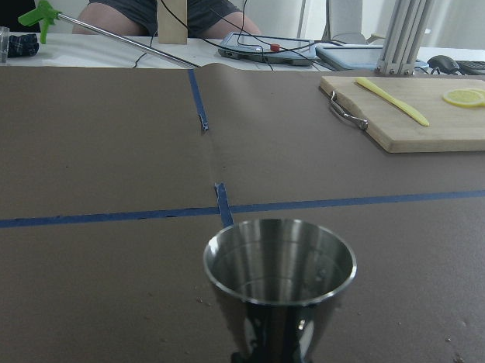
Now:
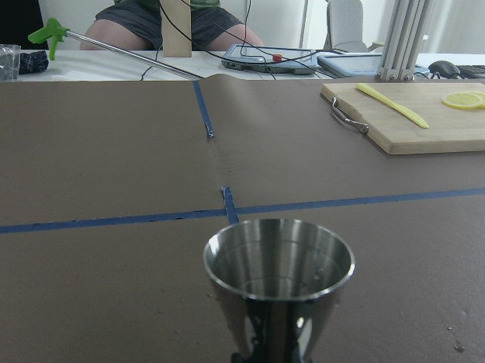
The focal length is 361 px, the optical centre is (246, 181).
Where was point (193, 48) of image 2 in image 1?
[189, 35]
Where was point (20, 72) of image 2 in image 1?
[9, 55]
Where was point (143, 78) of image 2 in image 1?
[137, 65]
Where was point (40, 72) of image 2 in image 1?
[30, 56]
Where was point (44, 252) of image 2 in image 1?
[26, 250]
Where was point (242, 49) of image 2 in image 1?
[239, 37]
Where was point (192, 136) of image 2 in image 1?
[186, 129]
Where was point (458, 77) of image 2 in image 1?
[457, 72]
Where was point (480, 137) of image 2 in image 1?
[481, 137]
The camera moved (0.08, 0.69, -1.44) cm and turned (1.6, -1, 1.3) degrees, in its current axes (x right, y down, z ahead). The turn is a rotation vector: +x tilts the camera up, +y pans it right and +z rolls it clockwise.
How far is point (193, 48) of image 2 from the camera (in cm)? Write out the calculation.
Same point in image 1: (189, 35)
Lens distortion: small
With the camera's turn undone = (189, 35) rotated by (-1.6, 1, -1.3) degrees = (193, 48)
Shift in x = 193 − 193 = 0 px, too small to triangulate
Depth by eye ≈ 146.8 cm
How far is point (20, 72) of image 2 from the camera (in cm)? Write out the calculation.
Same point in image 1: (9, 55)
Lens distortion: small
With the camera's turn undone = (9, 55) rotated by (-1.6, 1, -1.3) degrees = (17, 73)
Shift in x = 17 − 20 = -3 px, too small to triangulate
Depth by eye ≈ 94.9 cm
